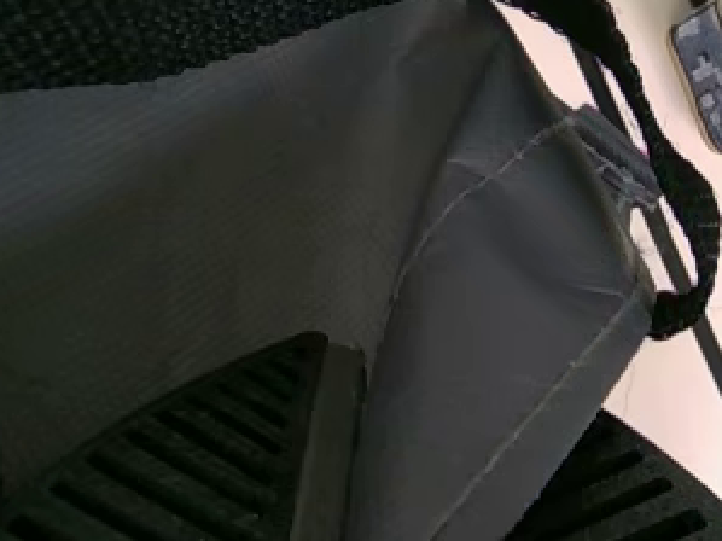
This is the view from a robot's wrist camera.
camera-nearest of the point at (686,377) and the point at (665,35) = point at (686,377)
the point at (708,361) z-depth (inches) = 20.5
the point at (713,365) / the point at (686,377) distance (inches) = 1.0
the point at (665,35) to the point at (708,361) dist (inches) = 8.5
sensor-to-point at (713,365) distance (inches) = 20.5
